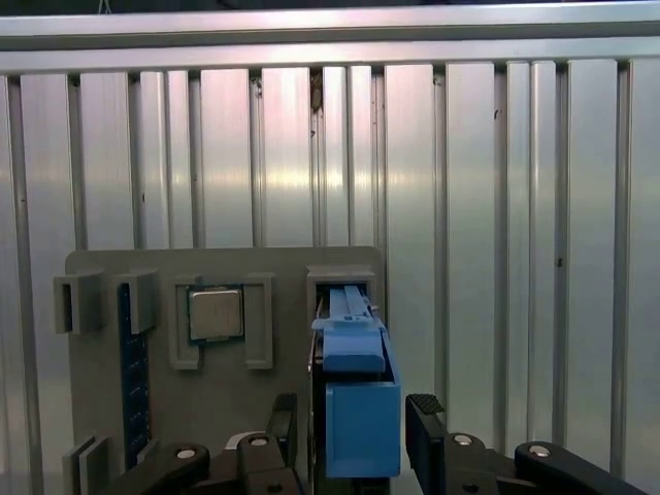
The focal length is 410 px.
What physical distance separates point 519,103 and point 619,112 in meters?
0.068

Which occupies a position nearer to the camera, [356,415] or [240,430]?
[356,415]

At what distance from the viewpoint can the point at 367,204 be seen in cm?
27.0

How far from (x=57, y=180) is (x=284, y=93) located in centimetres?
16.3

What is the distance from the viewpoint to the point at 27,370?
0.277 metres

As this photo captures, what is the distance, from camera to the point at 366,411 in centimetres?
11.2

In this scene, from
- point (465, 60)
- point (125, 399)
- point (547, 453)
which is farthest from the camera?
point (465, 60)

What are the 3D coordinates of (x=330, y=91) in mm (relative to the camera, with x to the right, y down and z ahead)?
(2, -105, 266)

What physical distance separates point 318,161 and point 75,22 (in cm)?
18.3

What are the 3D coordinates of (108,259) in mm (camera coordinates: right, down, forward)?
(-143, 5, 265)

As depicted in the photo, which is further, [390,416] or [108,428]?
[108,428]

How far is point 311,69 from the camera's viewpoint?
27.0 centimetres

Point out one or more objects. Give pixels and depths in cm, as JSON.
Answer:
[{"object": "matt grey plastic holder tray", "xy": [206, 397], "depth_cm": 26.8}]

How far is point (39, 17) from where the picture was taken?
267mm

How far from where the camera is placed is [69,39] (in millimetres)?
266

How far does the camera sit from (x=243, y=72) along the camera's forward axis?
266mm

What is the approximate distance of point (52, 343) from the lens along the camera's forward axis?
275 millimetres

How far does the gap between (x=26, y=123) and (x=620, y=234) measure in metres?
0.403
